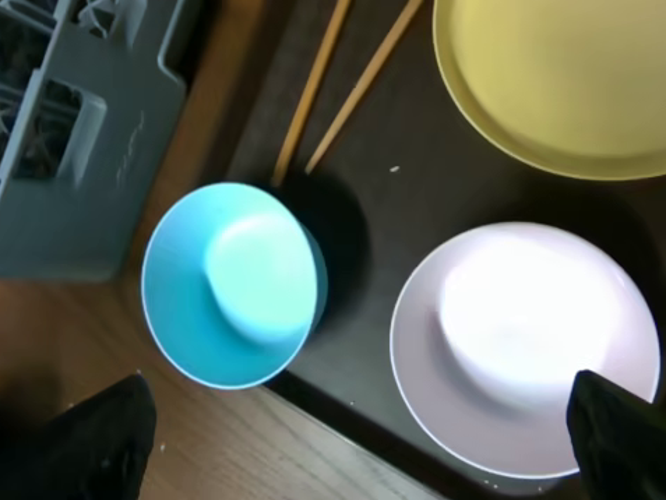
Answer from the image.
Tell me the distance between the camera and pixel (189, 429). Answer in cm. Just the number.
33.1

closer one? pixel (252, 175) / pixel (455, 363)
pixel (455, 363)

Estimate depth: pixel (430, 453). Answer in cm. Just the number.
26.8

How far back from the lens is pixel (252, 81), in cm? Just the number.
31.9

